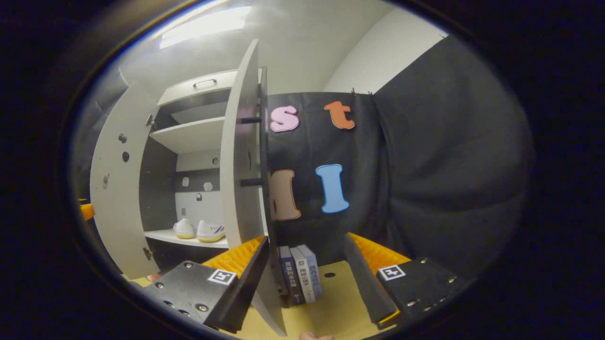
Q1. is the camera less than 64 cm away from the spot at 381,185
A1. No.

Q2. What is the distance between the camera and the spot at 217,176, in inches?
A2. Approximately 24.9 in.

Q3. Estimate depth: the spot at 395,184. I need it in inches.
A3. Somewhere near 30.6 in.

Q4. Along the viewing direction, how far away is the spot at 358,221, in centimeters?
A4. Maybe 80.8 cm.

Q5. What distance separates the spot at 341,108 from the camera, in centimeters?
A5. Maybe 96.8 cm.

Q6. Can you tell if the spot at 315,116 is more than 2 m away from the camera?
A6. No.

